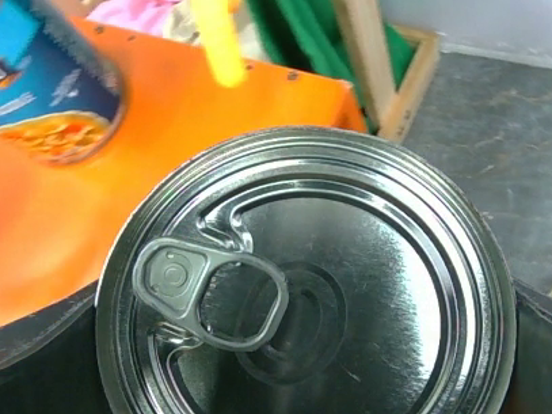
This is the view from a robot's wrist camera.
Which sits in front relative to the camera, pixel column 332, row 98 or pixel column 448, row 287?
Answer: pixel column 448, row 287
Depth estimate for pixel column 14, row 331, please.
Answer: 96 millimetres
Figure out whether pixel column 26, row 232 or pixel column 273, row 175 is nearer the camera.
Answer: pixel column 273, row 175
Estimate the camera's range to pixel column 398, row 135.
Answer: 649 millimetres
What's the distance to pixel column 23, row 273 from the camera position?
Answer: 343 millimetres
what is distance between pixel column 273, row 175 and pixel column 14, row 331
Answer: 56 millimetres
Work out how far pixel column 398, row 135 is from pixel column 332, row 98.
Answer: 353 millimetres
